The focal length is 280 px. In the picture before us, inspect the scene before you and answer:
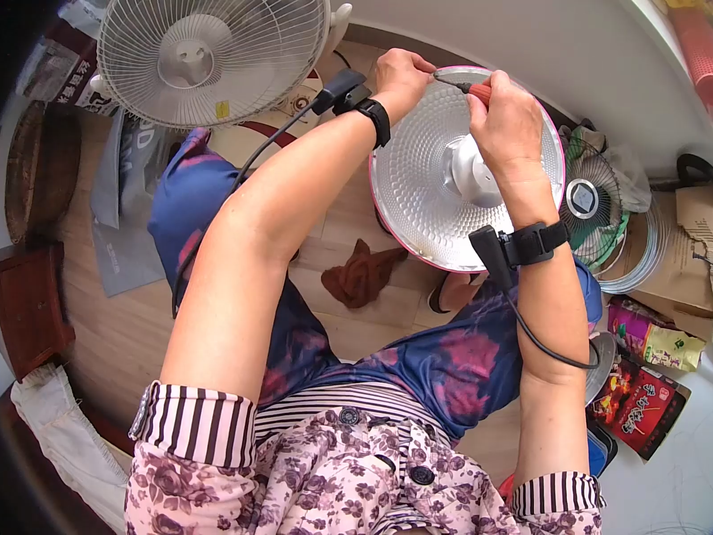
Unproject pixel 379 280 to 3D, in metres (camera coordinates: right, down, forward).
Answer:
(0.058, 0.034, 0.694)

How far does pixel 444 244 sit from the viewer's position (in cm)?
44.7

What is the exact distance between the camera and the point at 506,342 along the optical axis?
0.314 m

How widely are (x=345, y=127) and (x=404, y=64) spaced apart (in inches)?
5.69

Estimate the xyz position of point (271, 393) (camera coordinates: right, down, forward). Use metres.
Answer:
(-0.118, 0.168, 0.331)

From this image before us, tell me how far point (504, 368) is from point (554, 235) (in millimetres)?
187

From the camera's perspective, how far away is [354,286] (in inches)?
26.88

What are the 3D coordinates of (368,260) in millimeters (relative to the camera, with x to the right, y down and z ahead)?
(30, -16, 665)

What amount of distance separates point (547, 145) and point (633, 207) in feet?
1.378

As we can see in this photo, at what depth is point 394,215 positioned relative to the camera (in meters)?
0.424

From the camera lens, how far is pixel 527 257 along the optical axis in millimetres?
226

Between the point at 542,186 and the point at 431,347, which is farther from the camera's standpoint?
the point at 431,347

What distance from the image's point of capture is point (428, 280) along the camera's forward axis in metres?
0.738

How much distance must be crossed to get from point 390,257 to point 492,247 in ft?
1.508

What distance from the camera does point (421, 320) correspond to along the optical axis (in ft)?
2.461

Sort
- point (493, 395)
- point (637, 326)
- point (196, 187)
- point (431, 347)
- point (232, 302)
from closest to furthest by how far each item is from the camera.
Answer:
point (232, 302), point (196, 187), point (493, 395), point (431, 347), point (637, 326)

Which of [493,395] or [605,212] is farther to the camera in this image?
[605,212]

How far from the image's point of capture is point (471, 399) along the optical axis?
0.336 metres

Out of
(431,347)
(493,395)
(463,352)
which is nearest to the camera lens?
(493,395)

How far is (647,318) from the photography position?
58.7 cm

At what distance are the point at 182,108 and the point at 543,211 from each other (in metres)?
0.643

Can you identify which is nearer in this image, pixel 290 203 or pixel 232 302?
pixel 232 302

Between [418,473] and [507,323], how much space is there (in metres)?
0.221
